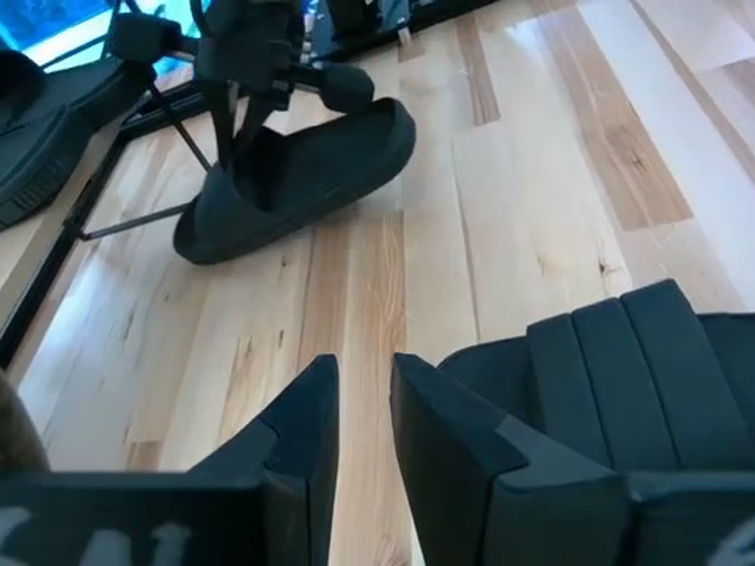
From the fingertips, the distance to the black slide at (309, 172) comes to 0.309 metres.
